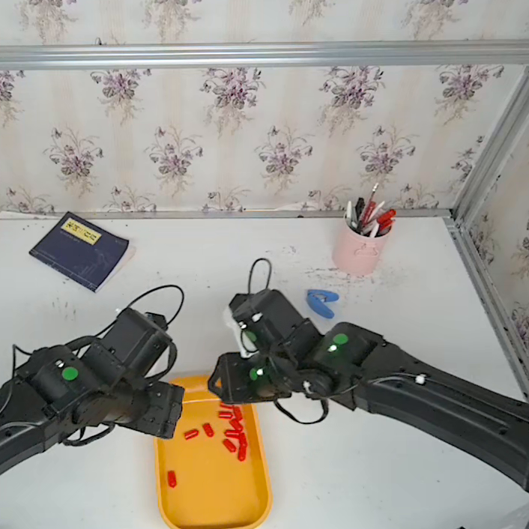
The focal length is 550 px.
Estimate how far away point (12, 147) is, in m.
1.137
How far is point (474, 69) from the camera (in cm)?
101.8
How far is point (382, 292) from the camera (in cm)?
109.4
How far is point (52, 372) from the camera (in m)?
0.529
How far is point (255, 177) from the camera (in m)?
1.195
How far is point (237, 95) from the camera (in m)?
1.065
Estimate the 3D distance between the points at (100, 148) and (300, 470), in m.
0.731
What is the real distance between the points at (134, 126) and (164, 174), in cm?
13.5
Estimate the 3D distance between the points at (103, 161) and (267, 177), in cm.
35.9
